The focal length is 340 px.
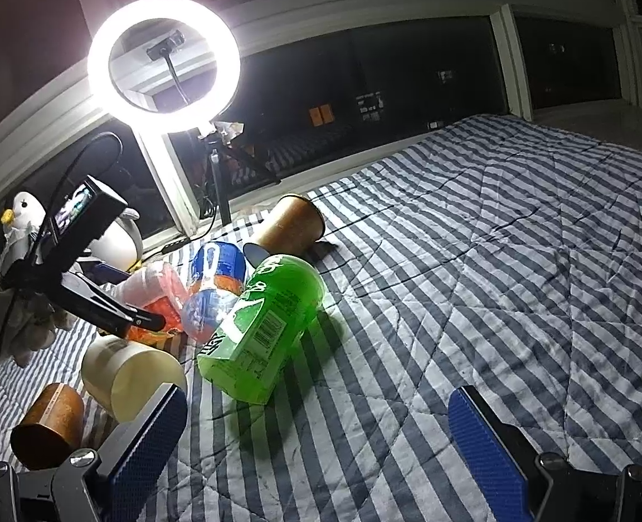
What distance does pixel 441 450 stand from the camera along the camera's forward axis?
169mm

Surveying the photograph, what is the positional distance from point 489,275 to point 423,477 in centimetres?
19.5

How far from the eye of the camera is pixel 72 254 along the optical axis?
22.4cm

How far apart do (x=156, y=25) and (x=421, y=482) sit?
0.729 metres

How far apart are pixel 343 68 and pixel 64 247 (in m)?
0.663

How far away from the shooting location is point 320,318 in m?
0.312

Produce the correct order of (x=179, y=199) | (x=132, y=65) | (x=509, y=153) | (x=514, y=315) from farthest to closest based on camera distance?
(x=179, y=199), (x=132, y=65), (x=509, y=153), (x=514, y=315)

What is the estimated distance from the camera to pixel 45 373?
14.88 inches

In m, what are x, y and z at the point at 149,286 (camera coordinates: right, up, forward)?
(-0.170, -0.023, 0.312)

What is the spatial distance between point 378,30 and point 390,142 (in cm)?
27.6

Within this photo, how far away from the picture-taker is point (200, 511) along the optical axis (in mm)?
170

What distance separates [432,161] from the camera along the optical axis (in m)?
0.554

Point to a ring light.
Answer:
(163,60)

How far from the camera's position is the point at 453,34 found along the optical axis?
681 millimetres

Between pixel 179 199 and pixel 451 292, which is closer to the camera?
pixel 451 292

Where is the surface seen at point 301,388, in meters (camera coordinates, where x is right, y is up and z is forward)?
(-0.014, -0.096, 0.246)

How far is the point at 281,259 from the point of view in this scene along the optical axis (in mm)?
296

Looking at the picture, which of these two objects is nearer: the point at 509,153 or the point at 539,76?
the point at 509,153
